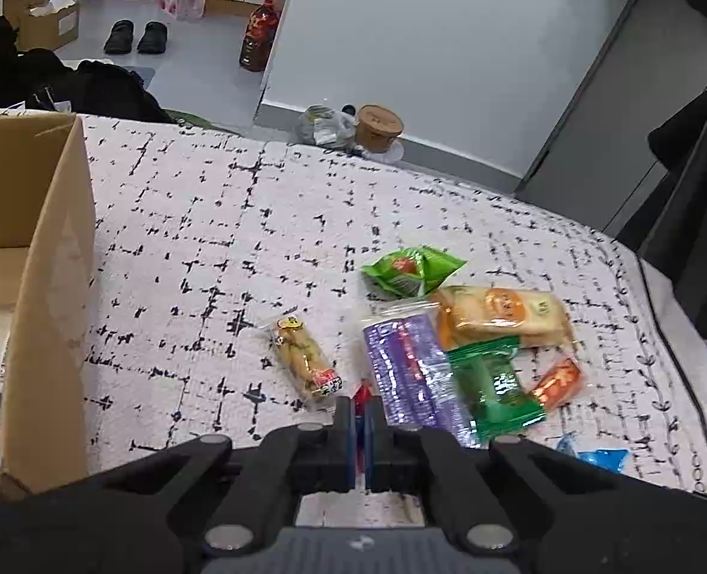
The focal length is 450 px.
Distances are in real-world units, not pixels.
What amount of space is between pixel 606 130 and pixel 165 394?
4.287 feet

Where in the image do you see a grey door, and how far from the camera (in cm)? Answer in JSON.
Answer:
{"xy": [664, 99], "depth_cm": 85.8}

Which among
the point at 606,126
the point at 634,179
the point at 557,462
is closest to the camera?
the point at 557,462

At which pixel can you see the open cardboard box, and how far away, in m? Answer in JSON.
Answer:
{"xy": [59, 284], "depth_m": 0.159}

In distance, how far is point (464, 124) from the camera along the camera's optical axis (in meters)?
1.35

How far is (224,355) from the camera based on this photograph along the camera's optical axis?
23.7 centimetres

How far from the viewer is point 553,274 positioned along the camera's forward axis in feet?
1.21

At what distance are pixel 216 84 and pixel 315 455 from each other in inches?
63.37

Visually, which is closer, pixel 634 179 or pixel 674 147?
pixel 674 147

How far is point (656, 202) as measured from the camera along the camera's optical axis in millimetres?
539

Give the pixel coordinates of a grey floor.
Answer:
[125,15]

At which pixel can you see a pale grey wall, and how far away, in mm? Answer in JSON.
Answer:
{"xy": [413, 21], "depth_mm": 1103}

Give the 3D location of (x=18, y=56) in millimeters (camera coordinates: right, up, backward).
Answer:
(-1056, 737, -960)

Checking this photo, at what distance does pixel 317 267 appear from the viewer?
0.30m

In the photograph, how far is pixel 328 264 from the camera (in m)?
0.31

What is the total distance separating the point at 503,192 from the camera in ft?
4.98

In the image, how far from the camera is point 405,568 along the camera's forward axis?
5.2 cm

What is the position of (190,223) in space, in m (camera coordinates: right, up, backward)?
(-0.117, 0.046, -0.304)

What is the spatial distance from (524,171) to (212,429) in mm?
1514

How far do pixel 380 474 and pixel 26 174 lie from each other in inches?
9.98

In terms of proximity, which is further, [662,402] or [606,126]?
[606,126]
